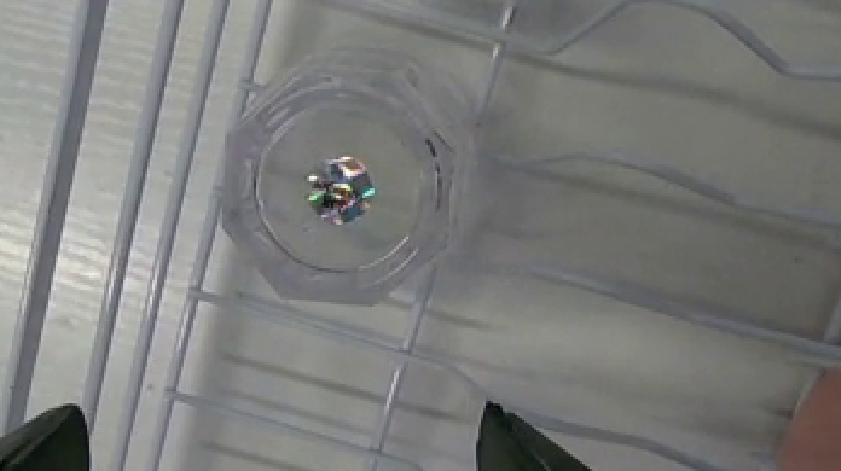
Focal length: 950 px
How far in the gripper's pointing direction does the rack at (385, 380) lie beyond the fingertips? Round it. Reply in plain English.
Counting only the direction the gripper points, the rack is ahead of the jaw tips by 4 in.
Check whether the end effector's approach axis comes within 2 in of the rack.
nope
